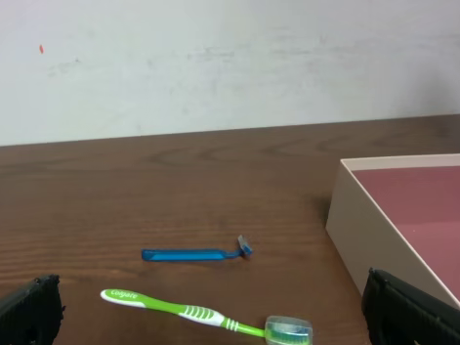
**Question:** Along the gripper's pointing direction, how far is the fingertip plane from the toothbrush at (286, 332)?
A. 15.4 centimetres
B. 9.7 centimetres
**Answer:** B. 9.7 centimetres

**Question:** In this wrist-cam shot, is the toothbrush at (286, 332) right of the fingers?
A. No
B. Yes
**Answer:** B. Yes

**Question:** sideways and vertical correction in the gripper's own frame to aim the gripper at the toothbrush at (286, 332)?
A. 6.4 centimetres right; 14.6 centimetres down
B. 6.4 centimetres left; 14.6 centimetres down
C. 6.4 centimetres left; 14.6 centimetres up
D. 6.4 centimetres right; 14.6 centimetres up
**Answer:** A. 6.4 centimetres right; 14.6 centimetres down

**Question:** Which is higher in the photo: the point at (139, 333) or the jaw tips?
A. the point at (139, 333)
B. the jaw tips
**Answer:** B. the jaw tips

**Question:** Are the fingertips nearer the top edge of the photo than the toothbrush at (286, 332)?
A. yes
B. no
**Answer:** A. yes

